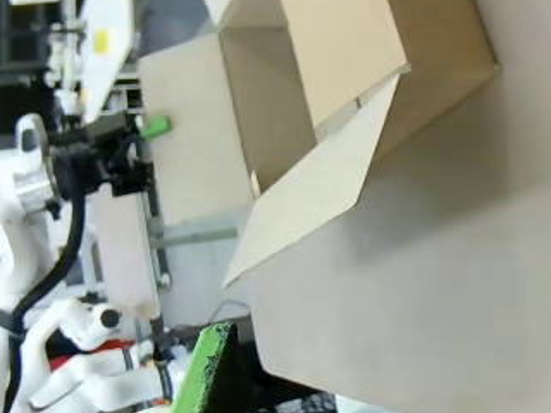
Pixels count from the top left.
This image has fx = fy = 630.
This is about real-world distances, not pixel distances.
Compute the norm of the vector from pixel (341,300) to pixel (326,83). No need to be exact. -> I'd say 36 cm.
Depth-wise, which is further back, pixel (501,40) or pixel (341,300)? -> pixel (341,300)
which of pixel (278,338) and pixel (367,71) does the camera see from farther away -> The farther one is pixel (278,338).
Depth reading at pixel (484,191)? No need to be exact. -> It's roughly 55 cm from the lens.
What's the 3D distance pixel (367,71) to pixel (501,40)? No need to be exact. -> About 12 cm, straight-line.
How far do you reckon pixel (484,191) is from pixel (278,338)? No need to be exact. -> ~57 cm
